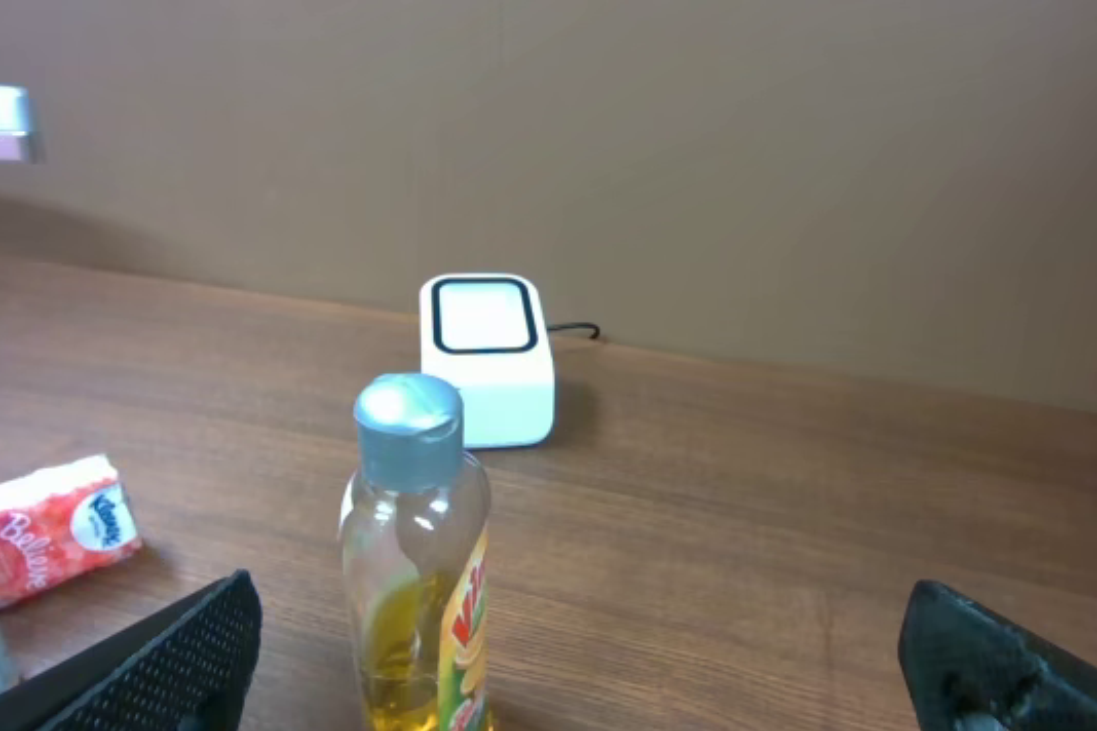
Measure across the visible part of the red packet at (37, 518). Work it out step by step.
Real size ≈ 5.3 cm
Opposite edges: (22, 479), (62, 580)
Apparent size = √((62 - 22)² + (580 - 479)²) = 109 px
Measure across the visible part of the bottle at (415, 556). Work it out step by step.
Real size ≈ 4.2 cm
Opposite edges: (344, 558), (483, 555)
Apparent size = √((483 - 344)² + (558 - 555)²) = 139 px
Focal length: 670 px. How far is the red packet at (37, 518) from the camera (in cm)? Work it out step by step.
Distance = focal length · real size / apparent size = 670 · 5.3 / 109 = 32.6 cm
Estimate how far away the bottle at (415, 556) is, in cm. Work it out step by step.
Distance = focal length · real size / apparent size = 670 · 4.2 / 139 = 20.2 cm
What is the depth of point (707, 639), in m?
0.324
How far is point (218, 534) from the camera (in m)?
0.369
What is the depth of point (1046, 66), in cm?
47.8
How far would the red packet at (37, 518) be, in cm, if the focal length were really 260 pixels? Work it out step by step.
Distance = focal length · real size / apparent size = 260 · 5.3 / 109 = 12.6 cm
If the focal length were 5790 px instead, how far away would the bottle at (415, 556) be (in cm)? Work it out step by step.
Distance = focal length · real size / apparent size = 5790 · 4.2 / 139 = 174.9 cm
